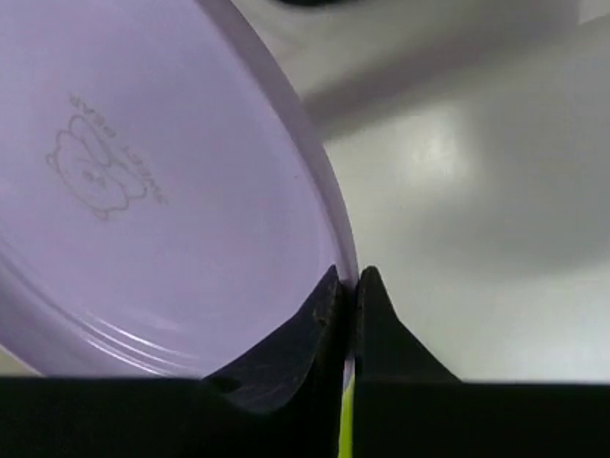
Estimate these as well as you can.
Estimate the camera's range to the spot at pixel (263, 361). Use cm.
Maybe 8.8 centimetres.
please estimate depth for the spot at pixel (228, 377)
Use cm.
8.1 centimetres or so.
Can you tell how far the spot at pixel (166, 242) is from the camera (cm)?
That's 19.0 centimetres.
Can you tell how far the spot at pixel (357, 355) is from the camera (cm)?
Roughly 8.9 centimetres from the viewpoint.
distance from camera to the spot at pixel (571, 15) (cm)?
Roughly 26.0 centimetres from the viewpoint.
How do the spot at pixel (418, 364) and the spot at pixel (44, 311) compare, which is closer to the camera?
The spot at pixel (418, 364), by the look of it.
